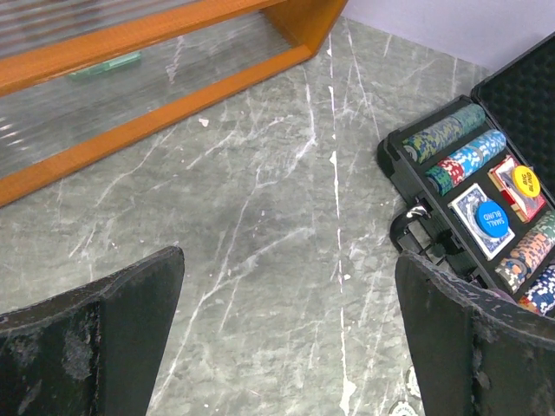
how much further is the yellow button at (525, 180) than the point at (386, 343) from the cam
(Unit: inches) Number only. Answer: 3.0
How far from the blue button at (492, 218) is the point at (303, 250) in inches? Number only. Answer: 9.9
Figure out whether the point at (411, 216) or the point at (499, 356) is nearer the camera. Answer: point at (499, 356)
The blue button at (492, 218) is how far from the camera in inches? Number only. Answer: 18.4
What's the camera depth reading for the point at (303, 250) in inches? Number only. Answer: 17.7
Depth of the point at (293, 167) from the viewer in inches? Number only. Answer: 19.2
what depth is the point at (167, 118) at
(Unit: inches) Number only. Answer: 17.1
